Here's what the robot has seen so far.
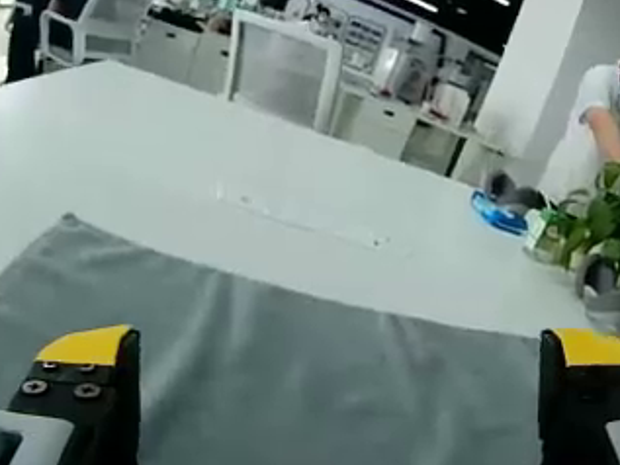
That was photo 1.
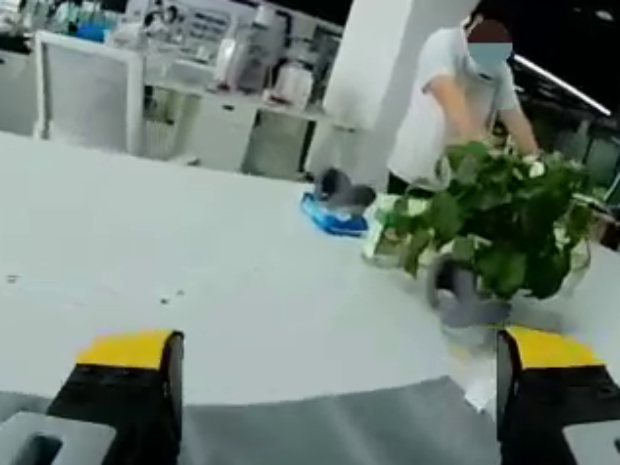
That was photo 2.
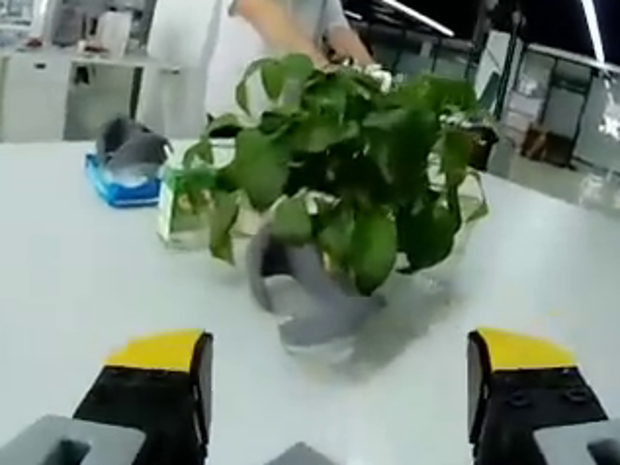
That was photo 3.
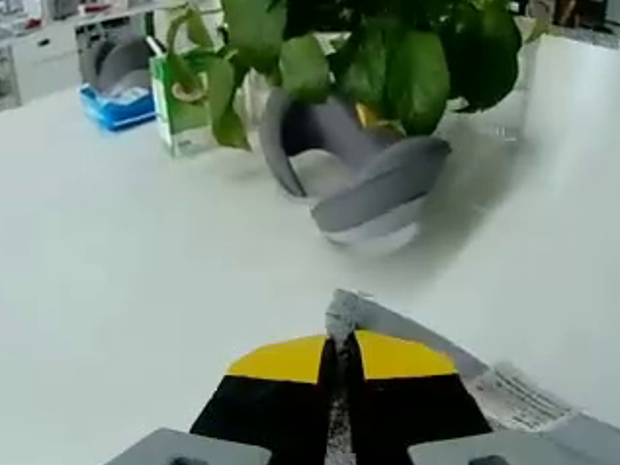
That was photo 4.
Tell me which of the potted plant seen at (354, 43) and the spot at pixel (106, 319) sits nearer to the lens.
spot at pixel (106, 319)
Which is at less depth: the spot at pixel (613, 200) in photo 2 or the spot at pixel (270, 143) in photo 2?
spot at pixel (613, 200) in photo 2
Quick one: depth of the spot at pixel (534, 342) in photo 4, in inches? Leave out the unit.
8.4
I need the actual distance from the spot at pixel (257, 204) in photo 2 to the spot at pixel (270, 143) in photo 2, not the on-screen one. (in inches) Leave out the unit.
125.2
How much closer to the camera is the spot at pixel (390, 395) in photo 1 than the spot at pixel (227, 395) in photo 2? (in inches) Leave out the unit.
2.4
